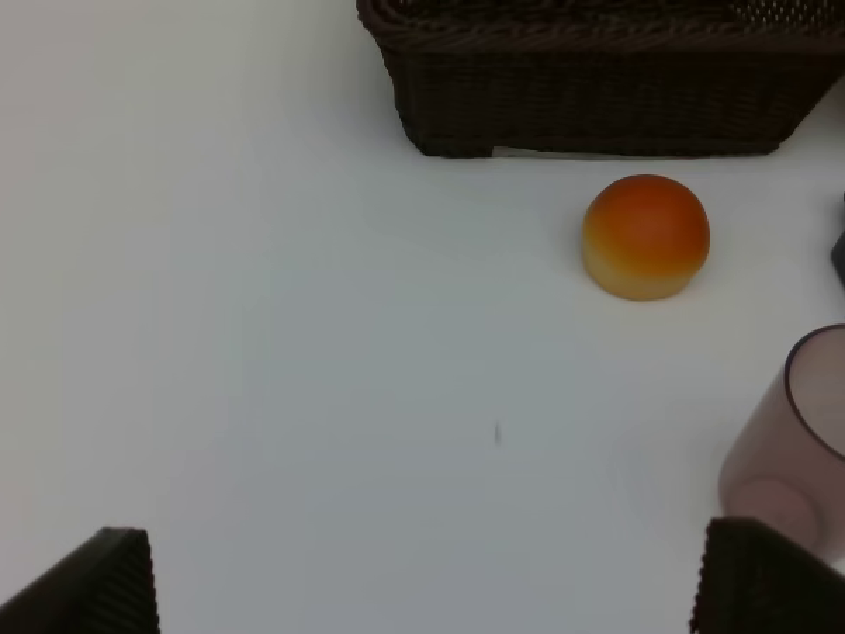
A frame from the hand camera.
To land the fingertips on the dark basket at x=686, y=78, translate the gripper 150 mm to the right, 26 mm up and 374 mm forward.
